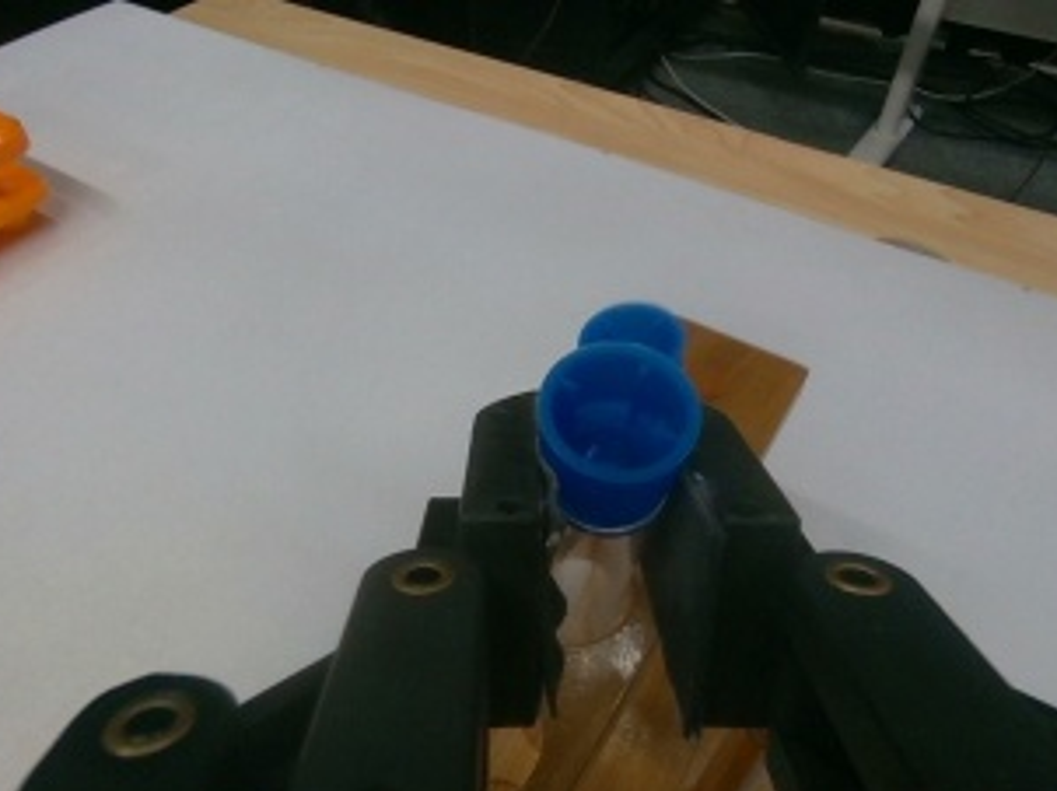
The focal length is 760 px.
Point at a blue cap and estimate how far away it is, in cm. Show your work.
Pixel: (617, 397)
Edges: (621, 344), (621, 530)
Apparent size = 530 - 344 = 186 px
Actual size: about 2.2 cm
Distance from the camera = focal length * actual size / apparent size = 760 * 2.2 / 186 = 9.0 cm
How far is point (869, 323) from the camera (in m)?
0.302
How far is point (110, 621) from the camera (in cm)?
22.4
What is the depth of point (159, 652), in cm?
21.7
